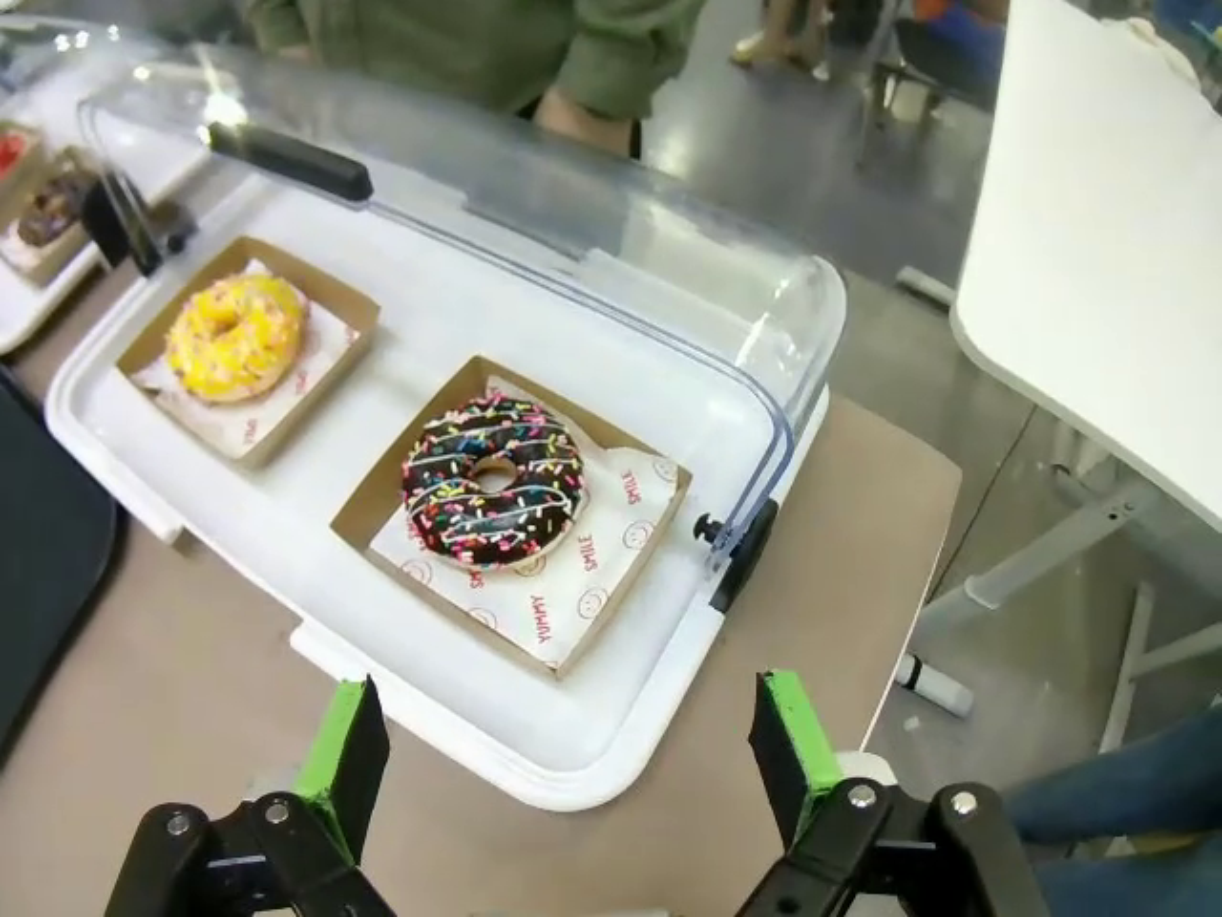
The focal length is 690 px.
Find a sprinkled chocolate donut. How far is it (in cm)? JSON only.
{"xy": [482, 530], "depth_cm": 33.0}
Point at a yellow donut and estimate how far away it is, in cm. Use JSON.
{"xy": [235, 335], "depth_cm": 36.9}
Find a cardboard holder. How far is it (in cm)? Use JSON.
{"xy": [375, 497], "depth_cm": 35.1}
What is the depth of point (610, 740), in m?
0.32
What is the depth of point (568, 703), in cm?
33.0
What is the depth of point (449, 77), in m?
0.53
